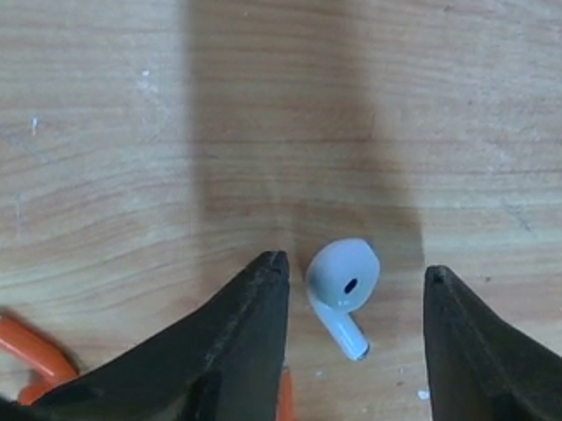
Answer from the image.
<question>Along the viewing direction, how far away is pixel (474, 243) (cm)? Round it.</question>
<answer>15</answer>
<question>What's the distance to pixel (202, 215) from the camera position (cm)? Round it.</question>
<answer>15</answer>
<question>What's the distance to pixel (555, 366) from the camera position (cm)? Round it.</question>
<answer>9</answer>
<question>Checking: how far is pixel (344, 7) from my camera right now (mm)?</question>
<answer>131</answer>
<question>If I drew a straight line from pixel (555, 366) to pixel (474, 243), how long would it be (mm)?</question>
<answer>70</answer>
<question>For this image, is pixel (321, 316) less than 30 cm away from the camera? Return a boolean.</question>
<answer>true</answer>
